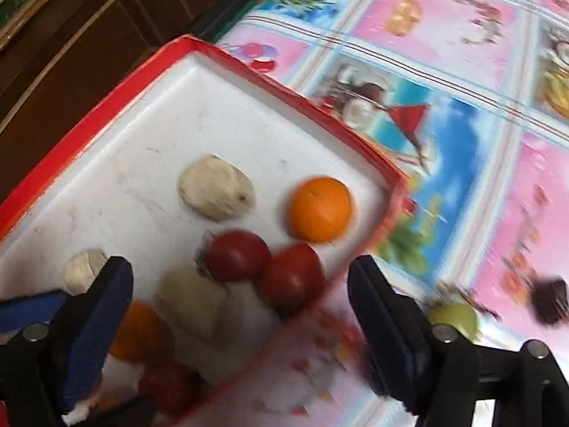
[request] Measure the width of the dark fruit located at [234, 255] from the image.
A. 11.8 cm B. 5.1 cm C. 7.8 cm D. 3.4 cm
[reply] D. 3.4 cm
[request] Which of the dark fruit located at [234, 255] and the green fruit located at [458, 315] is the camera farther from?
A. the green fruit B. the dark fruit
[reply] B. the dark fruit
